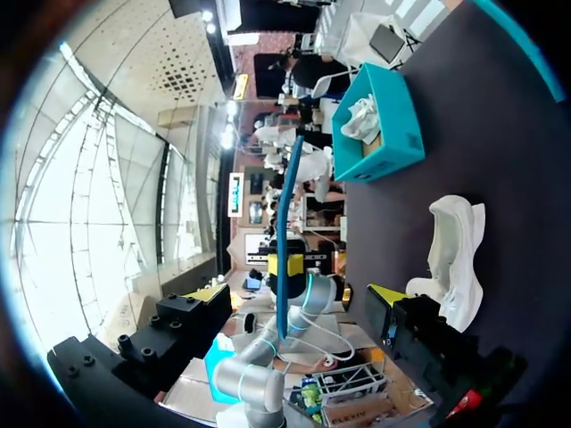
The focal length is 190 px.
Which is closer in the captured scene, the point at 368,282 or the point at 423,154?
the point at 423,154

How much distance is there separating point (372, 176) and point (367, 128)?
170 millimetres

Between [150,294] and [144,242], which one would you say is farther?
[144,242]

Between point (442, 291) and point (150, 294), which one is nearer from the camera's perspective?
point (442, 291)

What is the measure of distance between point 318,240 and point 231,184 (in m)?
5.51

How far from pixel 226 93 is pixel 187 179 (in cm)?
329.9

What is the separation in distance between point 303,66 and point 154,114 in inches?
222.06

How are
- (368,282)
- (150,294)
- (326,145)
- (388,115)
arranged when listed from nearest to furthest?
(388,115) < (368,282) < (326,145) < (150,294)

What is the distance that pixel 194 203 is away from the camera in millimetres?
6145

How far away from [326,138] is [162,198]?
17.292ft

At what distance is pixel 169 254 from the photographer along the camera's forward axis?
500.4 cm

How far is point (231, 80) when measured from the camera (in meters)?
4.79

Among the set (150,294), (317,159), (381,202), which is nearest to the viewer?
(381,202)

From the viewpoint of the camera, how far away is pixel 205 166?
6.03 m

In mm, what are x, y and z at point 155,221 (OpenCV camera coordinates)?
(-4390, 64, 4559)

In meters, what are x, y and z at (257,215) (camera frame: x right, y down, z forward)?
(-1.596, -0.161, 7.166)

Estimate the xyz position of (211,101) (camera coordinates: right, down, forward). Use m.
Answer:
(-2.915, -3.980, 4.912)

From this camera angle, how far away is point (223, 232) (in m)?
7.22

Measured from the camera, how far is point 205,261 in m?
6.53

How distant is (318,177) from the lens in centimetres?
238.5

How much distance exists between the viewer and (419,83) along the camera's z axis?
0.34 m

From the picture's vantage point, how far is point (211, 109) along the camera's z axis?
17.617 ft

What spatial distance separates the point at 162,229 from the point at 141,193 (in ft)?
4.57
